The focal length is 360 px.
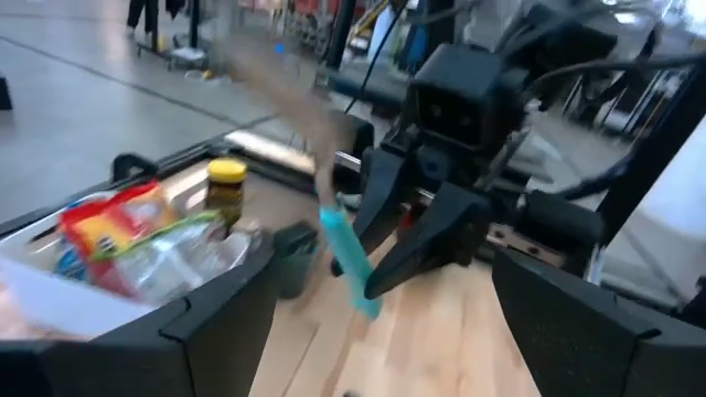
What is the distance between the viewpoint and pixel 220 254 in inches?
15.57

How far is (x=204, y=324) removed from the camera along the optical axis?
6.4 cm

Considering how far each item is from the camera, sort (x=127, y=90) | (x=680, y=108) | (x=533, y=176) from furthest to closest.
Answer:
(x=127, y=90)
(x=533, y=176)
(x=680, y=108)

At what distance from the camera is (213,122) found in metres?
3.270

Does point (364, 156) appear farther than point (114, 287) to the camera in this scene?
No

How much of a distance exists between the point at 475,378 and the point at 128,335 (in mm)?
456

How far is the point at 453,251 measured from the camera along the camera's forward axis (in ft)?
0.705

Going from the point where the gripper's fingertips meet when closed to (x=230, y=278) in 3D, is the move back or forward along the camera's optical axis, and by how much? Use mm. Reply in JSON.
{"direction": "back", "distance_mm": 25}

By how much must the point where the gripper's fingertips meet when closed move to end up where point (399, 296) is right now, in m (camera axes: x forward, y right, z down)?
(0.418, 0.054, 0.120)

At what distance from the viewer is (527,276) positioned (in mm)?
89

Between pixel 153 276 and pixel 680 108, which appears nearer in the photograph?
pixel 153 276

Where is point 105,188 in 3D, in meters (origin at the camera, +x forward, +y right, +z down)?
(0.544, -0.385, -0.021)

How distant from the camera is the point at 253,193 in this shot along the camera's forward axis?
664 millimetres

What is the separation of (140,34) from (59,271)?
228.85 inches

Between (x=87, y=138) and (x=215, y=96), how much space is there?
5.380ft

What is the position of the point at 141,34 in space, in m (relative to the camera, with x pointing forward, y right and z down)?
(4.889, -2.965, -2.311)

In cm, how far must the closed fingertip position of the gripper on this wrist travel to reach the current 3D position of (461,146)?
13.6

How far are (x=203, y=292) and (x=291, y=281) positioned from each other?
0.381 m

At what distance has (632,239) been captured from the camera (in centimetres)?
323.5

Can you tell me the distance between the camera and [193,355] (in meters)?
0.061

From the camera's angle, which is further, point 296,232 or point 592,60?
point 296,232

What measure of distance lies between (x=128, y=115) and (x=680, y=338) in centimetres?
356.5

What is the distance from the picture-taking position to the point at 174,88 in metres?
3.738

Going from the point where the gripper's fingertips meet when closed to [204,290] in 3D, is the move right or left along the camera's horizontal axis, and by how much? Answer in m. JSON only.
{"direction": "left", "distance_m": 0.043}

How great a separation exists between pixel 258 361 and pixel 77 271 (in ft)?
1.090

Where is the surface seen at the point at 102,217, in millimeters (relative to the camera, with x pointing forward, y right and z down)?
(333, -239, 15)

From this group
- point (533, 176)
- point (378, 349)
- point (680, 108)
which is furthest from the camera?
point (533, 176)
